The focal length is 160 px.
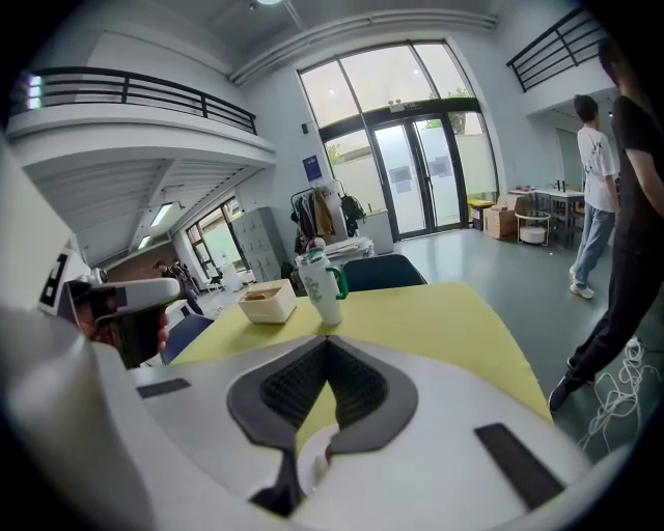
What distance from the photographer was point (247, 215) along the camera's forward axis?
3.08m

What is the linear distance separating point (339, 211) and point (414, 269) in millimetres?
2550

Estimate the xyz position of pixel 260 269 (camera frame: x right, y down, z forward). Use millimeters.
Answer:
(-1616, 172, 3486)

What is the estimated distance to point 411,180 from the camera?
2.74 meters

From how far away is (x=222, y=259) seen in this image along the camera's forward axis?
467.9 centimetres

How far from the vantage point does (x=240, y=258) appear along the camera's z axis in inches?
175.82

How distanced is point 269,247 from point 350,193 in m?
2.07

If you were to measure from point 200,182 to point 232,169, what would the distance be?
2.555ft

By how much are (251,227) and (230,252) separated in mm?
1991

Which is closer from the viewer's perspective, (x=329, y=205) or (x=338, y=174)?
(x=329, y=205)

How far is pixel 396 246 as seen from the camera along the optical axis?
298.3cm

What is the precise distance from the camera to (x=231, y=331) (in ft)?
1.98

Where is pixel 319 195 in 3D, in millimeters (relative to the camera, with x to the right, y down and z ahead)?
(-192, -1131, 2554)

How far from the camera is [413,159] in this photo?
100.69 inches

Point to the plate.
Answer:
(309,468)

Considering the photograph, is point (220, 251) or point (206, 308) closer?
point (206, 308)

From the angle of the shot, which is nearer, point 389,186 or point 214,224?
point 389,186

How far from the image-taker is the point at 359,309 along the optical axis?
52.6 centimetres
